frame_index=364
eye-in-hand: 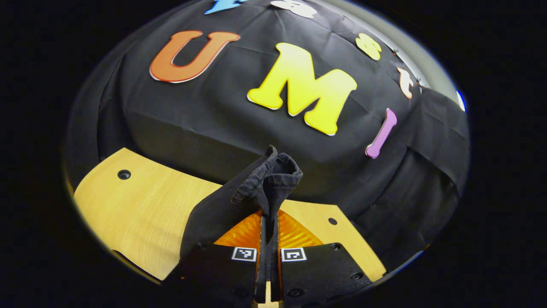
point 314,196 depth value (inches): 23.4
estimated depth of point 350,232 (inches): 17.8
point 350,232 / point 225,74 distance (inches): 33.7
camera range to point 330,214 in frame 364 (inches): 21.6
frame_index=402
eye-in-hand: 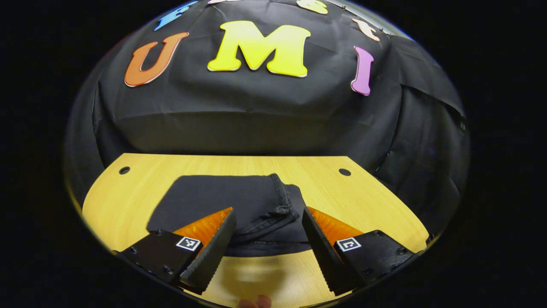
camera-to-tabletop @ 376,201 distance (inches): 12.5
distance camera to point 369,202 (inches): 12.4
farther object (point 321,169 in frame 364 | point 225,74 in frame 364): point 321,169 in frame 364
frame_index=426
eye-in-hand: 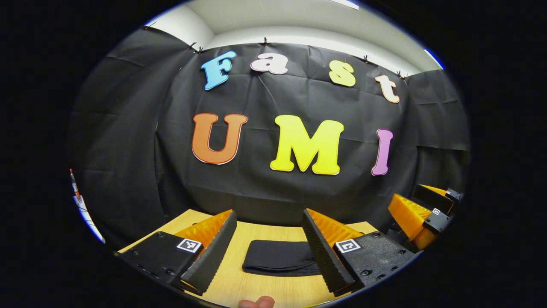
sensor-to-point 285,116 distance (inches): 24.6
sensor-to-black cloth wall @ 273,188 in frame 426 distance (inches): 24.8
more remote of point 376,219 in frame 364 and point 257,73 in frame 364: point 376,219 in frame 364
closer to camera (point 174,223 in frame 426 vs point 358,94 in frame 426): point 174,223 in frame 426
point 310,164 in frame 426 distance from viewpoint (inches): 24.9
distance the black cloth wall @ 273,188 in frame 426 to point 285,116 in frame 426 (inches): 15.3
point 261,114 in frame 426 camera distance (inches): 25.4
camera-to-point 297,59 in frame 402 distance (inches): 14.5
